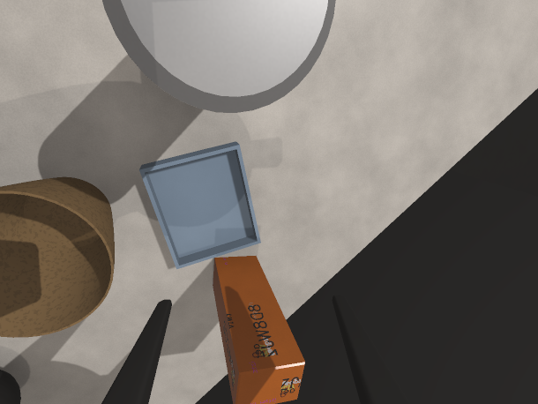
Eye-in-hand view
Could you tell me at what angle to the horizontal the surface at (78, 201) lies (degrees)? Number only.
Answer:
80
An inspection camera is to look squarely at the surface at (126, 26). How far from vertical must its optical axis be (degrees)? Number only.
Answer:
44
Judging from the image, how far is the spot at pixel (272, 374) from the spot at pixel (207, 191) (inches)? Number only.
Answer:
5
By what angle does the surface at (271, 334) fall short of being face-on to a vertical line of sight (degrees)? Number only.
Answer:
90
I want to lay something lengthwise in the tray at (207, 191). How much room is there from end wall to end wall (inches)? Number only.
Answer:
3
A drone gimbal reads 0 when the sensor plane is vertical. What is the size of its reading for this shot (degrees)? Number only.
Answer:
62
